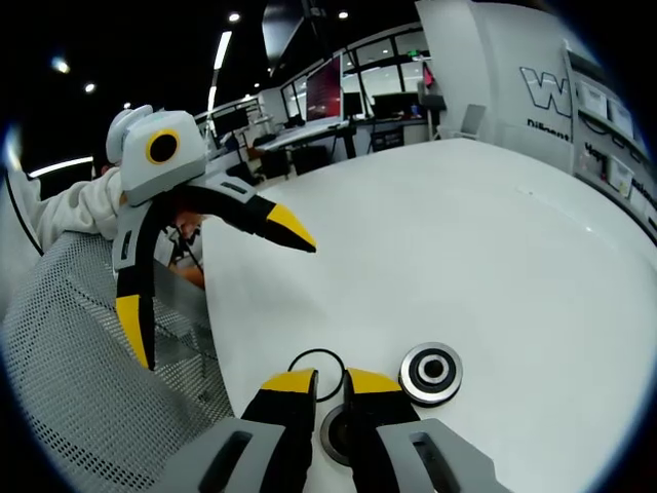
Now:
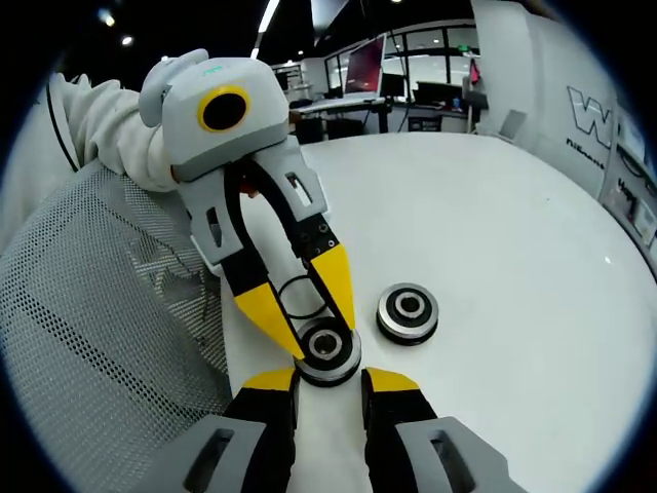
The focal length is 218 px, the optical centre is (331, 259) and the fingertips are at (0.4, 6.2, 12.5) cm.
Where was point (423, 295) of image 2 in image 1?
[445, 354]
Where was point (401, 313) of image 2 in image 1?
[426, 380]
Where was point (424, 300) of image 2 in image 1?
[447, 360]
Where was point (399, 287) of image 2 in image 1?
[420, 349]
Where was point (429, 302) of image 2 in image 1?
[452, 361]
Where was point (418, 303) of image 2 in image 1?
[441, 365]
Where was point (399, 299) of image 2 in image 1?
[422, 364]
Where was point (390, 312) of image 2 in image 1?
[414, 380]
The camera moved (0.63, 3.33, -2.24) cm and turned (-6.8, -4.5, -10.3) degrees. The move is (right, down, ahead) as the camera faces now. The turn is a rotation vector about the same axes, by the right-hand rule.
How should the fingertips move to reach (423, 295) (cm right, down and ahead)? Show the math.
Same point in image 1: (445, 354)
Lens distortion: too large to triangulate
Depth by eye ≈ 13.8 cm
Right of the camera ≈ 6.2 cm
Down from the camera ≈ 2.4 cm
From the fingertips = (right, down, depth) - fingertips = (6.2, 2.4, 13.8) - (0.4, 6.2, 12.5) = (5.8, -3.8, 1.3) cm
If I closed now, would that point be between the fingertips? no
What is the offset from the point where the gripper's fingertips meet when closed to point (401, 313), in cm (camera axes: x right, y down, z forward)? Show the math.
Same point in image 1: (426, 380)
Lens distortion: too large to triangulate
Depth by eye ≈ 13.1 cm
Right of the camera ≈ 4.5 cm
Down from the camera ≈ 3.4 cm
From the fingertips = (right, down, depth) - fingertips = (4.5, 3.4, 13.1) - (0.4, 6.2, 12.5) = (4.1, -2.8, 0.6) cm
If I closed now, would that point be between the fingertips? no
